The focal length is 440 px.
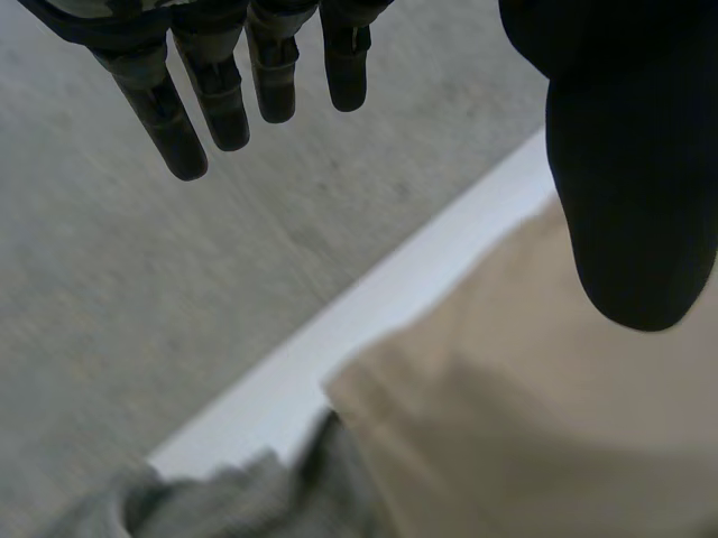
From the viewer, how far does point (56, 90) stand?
0.536 m

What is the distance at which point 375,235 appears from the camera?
2.331 ft

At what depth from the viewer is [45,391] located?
535 millimetres

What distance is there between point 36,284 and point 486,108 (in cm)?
74.6

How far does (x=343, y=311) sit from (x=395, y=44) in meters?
0.452

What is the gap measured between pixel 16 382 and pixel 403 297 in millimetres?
473

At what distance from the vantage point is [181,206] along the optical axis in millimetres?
595

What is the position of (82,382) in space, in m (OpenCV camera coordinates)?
(-0.350, 0.139, 0.550)

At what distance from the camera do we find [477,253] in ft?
1.578

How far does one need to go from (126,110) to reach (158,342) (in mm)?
306

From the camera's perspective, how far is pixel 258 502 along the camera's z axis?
0.922ft

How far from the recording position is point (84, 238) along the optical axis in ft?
1.803

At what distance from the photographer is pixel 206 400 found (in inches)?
24.03

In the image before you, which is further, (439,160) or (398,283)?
(439,160)

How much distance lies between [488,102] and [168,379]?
70.1 centimetres

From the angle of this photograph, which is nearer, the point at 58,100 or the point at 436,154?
the point at 58,100

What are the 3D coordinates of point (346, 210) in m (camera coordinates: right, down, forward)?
(-0.022, -0.098, 0.691)

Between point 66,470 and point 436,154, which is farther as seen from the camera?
point 436,154

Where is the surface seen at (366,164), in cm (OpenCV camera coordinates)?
(1.0, -17.4, 70.3)

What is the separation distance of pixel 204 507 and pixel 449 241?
42.7 cm

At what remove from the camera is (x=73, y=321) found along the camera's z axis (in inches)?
21.50
